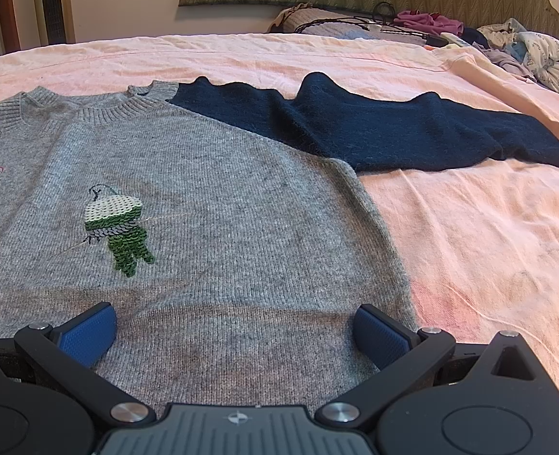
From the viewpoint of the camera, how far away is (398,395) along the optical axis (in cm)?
6.6

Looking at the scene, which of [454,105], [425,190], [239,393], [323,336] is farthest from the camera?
[454,105]

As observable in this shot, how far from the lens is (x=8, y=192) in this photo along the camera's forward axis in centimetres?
19.5

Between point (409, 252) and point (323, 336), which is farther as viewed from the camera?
point (409, 252)

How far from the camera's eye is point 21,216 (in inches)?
6.79

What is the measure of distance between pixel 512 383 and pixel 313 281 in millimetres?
107

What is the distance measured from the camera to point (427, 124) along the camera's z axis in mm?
308

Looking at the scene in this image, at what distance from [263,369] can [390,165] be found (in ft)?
0.56

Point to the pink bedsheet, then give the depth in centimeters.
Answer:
(506, 238), 19.7 centimeters

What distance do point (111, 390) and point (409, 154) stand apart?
0.26 meters

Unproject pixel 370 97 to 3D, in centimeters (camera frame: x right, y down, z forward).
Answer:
(9.8, -13.5, 35.6)

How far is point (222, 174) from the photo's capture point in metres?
0.23

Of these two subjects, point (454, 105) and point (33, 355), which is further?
point (454, 105)

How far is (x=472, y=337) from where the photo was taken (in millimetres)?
144

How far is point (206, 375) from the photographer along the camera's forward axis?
12.2cm

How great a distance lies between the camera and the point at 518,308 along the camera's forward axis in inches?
6.14

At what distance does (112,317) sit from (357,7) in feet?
4.69

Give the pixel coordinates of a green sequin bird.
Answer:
(118, 228)

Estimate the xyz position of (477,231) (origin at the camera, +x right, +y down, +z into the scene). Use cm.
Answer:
(12.3, 0.3, 20.0)
